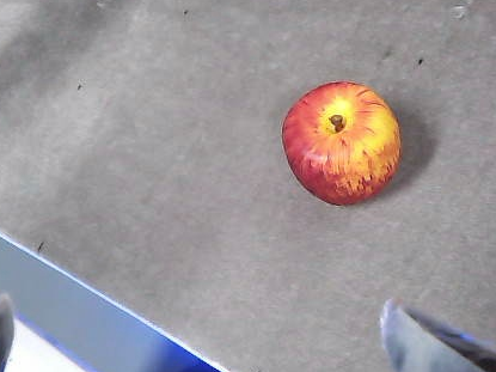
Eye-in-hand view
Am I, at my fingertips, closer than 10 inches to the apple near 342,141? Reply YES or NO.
YES
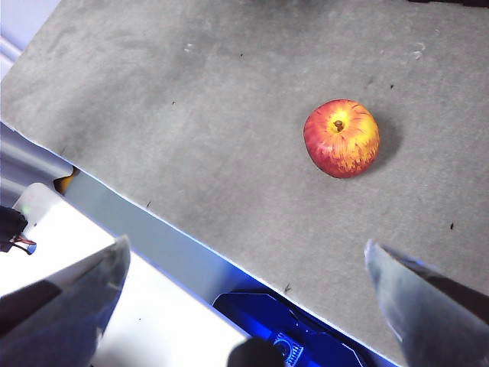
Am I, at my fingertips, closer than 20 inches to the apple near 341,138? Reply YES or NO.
YES
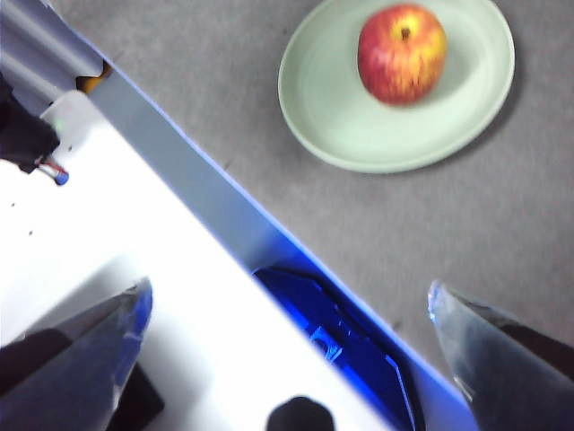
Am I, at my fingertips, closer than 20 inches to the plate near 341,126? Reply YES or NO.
YES
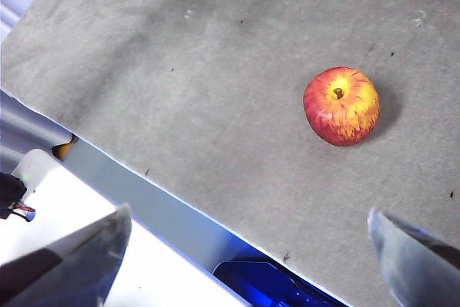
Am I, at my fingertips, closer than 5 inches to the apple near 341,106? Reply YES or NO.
NO
